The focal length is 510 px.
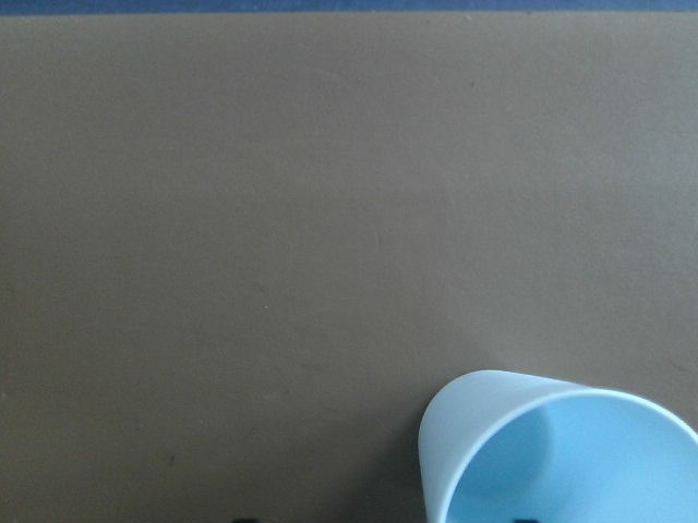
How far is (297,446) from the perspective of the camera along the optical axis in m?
0.207

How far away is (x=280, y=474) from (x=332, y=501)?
0.024 m

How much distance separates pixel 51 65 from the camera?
21.0 centimetres

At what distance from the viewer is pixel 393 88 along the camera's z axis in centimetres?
21.6

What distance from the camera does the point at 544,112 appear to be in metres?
0.218

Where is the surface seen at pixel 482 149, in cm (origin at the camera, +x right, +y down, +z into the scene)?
(5.7, -4.9, 21.6)

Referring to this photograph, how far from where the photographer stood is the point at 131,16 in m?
0.213

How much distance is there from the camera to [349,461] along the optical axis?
0.207 m

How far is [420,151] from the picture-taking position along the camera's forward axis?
21.5 centimetres

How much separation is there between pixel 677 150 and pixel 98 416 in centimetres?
26.8

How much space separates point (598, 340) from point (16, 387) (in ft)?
0.786

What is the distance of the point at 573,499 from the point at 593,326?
2.73 inches

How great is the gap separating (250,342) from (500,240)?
0.370ft

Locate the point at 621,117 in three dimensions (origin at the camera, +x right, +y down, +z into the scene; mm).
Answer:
(118, -64, 219)

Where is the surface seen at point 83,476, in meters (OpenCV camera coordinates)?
(-0.107, 0.085, 0.203)

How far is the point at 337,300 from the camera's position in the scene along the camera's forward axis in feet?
0.690

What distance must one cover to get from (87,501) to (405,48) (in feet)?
0.748

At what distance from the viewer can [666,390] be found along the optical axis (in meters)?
0.214
